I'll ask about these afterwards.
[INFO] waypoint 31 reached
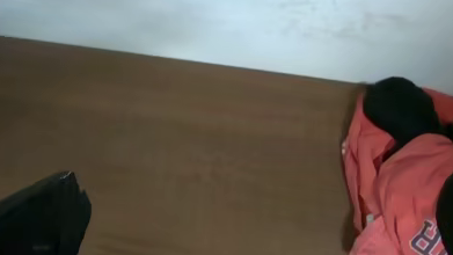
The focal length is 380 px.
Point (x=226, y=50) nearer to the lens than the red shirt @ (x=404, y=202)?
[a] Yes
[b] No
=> b
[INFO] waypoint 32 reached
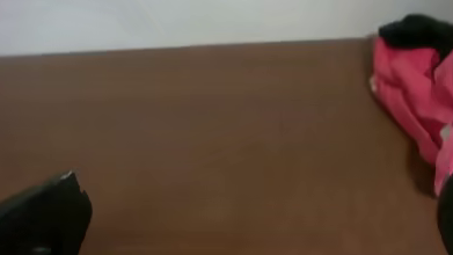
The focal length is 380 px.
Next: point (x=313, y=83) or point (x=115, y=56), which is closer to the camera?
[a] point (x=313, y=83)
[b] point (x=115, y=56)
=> a
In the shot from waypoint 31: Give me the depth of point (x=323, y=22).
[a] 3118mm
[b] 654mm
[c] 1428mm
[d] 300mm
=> b
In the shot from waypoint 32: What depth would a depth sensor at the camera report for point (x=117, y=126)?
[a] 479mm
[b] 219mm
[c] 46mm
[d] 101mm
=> a
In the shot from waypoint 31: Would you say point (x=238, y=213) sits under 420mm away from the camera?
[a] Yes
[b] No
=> b
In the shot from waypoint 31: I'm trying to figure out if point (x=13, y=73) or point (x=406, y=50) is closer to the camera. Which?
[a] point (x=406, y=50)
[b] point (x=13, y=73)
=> a
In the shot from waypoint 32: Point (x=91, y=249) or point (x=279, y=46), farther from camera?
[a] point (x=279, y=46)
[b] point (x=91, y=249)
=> a
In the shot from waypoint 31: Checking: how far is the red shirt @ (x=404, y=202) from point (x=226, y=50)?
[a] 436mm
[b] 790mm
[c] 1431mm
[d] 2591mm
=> a
